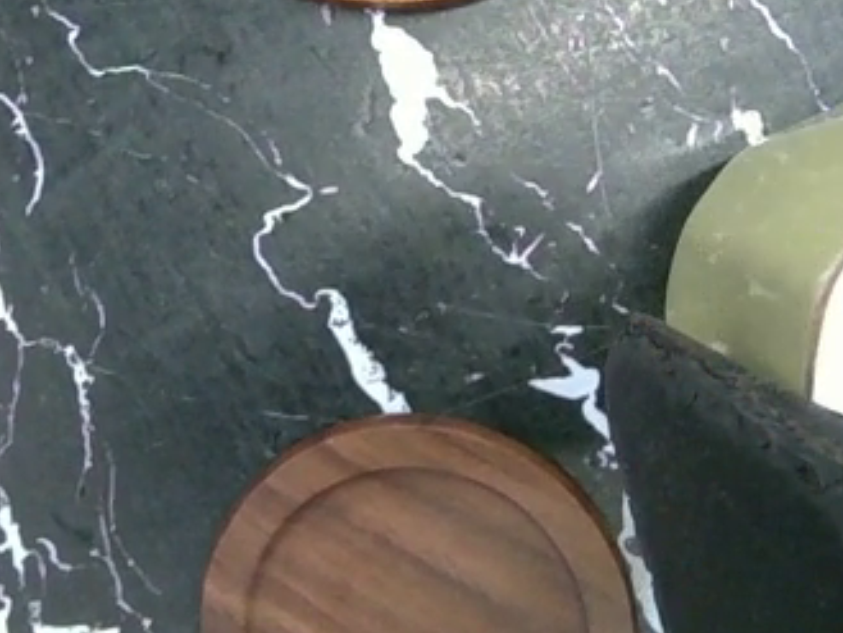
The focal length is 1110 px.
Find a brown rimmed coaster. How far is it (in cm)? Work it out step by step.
Pixel: (413, 608)
Opposite edges: (203, 611), (631, 611)
Size in the image = 631 − 203 = 428 px
Physical size ≈ 8.7 cm
Depth = focal length × physical size / size in the image = 1110 × 8.7 / 428 = 22.6 cm
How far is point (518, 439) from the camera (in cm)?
22.4
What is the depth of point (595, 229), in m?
0.225
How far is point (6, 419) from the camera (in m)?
0.245
